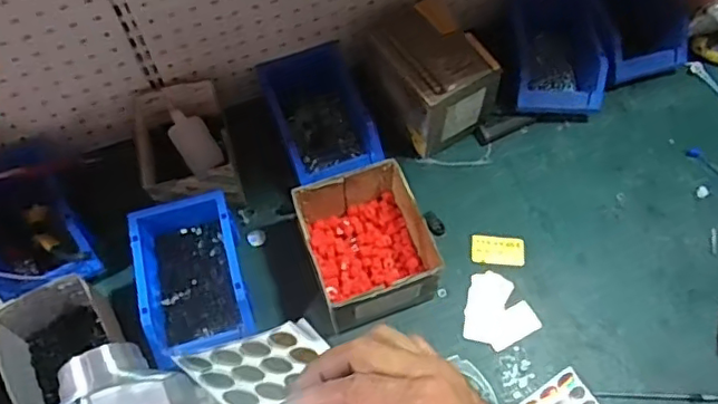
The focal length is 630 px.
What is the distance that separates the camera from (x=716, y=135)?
2.837ft

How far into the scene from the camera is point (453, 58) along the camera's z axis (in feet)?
2.50

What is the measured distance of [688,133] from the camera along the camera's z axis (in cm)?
86.7

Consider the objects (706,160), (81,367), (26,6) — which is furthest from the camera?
(706,160)

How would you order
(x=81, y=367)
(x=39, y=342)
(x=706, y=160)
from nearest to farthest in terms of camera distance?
(x=81, y=367) → (x=39, y=342) → (x=706, y=160)

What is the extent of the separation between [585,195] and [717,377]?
262 mm

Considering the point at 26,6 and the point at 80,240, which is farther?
the point at 80,240

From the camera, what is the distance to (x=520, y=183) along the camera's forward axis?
837 mm

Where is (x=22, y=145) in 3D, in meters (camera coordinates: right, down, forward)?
(-0.424, -0.071, 0.792)

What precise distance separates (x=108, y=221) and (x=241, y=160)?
19.8 centimetres

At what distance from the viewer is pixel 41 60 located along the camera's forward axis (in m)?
0.70

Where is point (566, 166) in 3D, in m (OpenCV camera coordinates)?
(0.281, -0.047, 0.848)

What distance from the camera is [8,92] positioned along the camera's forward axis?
717mm

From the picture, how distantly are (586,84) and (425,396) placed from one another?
25.93 inches

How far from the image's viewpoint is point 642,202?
0.82 m

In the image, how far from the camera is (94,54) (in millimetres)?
717

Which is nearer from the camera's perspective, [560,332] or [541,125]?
[560,332]

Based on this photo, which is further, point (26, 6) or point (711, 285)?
point (711, 285)

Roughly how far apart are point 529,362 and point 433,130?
1.000ft

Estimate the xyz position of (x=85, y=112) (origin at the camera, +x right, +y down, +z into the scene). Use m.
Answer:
(-0.346, -0.114, 0.795)

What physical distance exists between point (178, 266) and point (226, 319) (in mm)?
94

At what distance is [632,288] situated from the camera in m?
0.77

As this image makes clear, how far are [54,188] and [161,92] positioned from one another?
174 mm
